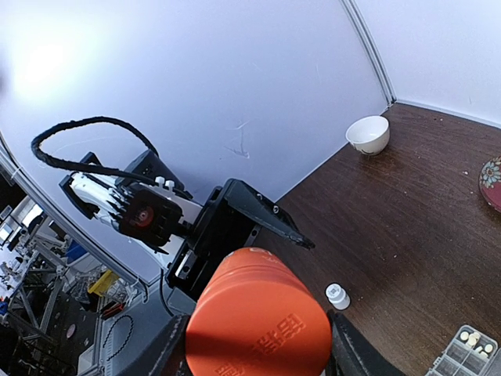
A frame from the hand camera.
Input: Tell me whether the orange bottle is above or below the gripper axis in the wrist view, and how far. Roughly is fine. Reply in plain English.
Output: It's 15 mm up.
Input: Compute the depth of the orange bottle in camera coordinates. Roughly is fine. Reply in plain English.
Output: Around 78 mm.
